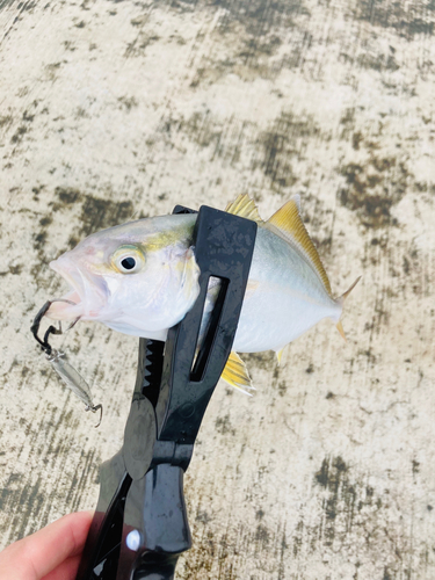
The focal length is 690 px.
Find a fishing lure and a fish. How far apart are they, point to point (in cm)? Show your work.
Fishing lure: at (63, 362), depth ≈ 39.3 cm
Fish: at (169, 287), depth ≈ 36.9 cm
Gap in the image plane ≈ 7.5 cm
Depth gap = 39.3 - 36.9 = 2.4 cm
Distance = sqrt(gap in the image plane^2 + depth gap^2) = sqrt(7.5^2 + 2.4^2) = 7.9 cm
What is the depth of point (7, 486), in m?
0.55
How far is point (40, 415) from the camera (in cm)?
57.8
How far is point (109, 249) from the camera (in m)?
0.36
